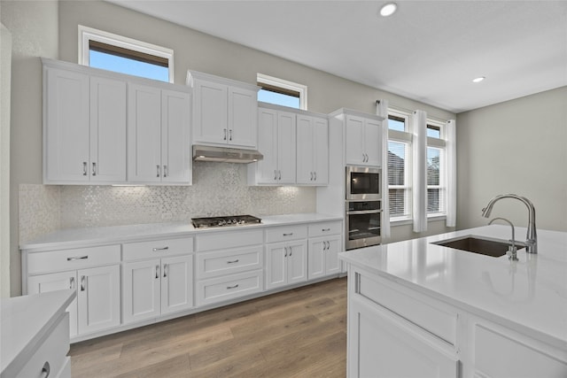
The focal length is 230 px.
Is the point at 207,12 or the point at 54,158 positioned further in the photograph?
the point at 207,12

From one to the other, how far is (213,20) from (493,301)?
3.53 meters

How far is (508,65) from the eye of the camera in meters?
3.72

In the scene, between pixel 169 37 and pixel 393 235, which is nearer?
pixel 169 37

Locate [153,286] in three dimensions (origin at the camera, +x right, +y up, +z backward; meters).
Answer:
(-1.25, -0.94, -2.26)

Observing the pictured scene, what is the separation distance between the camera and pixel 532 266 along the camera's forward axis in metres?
1.22

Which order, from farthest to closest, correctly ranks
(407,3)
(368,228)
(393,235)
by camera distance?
(393,235) → (368,228) → (407,3)

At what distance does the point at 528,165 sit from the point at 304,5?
5.44 metres

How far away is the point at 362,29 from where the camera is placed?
2939 millimetres

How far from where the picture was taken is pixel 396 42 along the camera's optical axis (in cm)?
318

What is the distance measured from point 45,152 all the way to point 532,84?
7.26 metres

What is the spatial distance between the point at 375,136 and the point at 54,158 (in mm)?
4039

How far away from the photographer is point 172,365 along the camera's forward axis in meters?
1.82

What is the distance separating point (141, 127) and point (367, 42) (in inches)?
120

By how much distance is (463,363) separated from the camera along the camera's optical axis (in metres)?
0.89

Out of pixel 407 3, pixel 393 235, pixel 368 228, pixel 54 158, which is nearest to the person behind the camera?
pixel 54 158

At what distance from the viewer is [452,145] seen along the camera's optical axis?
5688 millimetres

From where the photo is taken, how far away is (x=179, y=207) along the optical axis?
9.57 ft

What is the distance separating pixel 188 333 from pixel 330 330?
1.34 m

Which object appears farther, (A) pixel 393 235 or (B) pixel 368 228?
(A) pixel 393 235

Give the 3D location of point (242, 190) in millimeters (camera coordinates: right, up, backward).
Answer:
(-582, -25, -3320)

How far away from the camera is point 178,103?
2596 mm

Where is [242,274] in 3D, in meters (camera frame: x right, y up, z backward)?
(-0.47, -0.99, -2.71)
